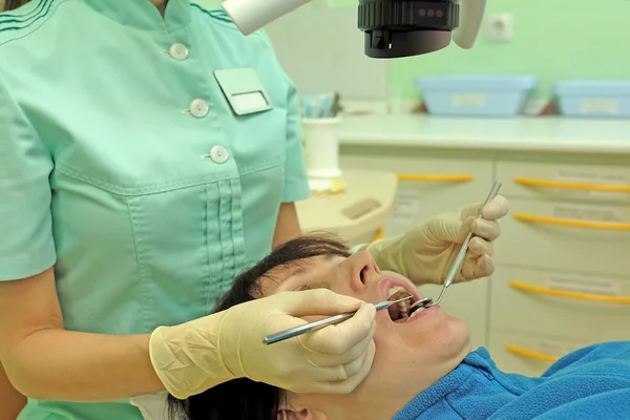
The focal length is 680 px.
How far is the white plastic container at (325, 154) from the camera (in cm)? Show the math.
Edge pixels: (321, 117), (325, 191)
True span ≈ 19.8 cm
Span in the image = sqrt((325 - 321)^2 + (191 - 117)^2) = 74 px
Distance from the camera = focal length * true span / span in the image = 680 * 19.8 / 74 = 181.9 cm
